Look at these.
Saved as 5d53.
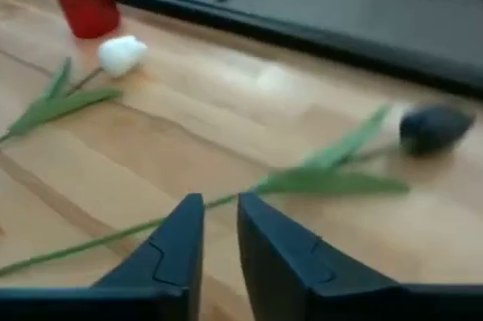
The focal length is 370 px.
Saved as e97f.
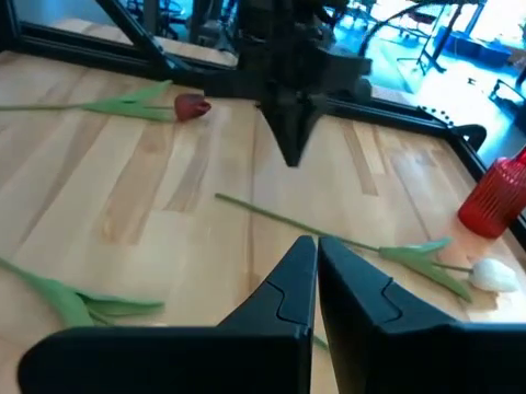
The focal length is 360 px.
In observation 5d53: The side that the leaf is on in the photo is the right.
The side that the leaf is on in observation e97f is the right.
